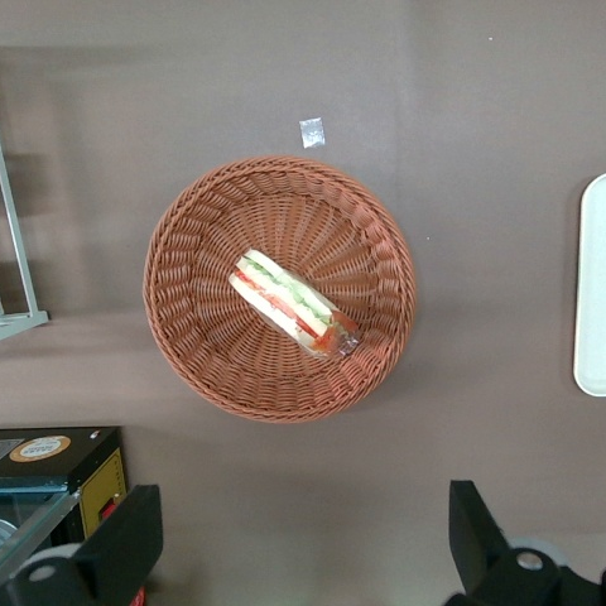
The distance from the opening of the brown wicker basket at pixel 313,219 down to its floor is 47 mm.
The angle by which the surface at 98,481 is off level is 88°.
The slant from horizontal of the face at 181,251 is 57°.
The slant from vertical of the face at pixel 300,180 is 26°.
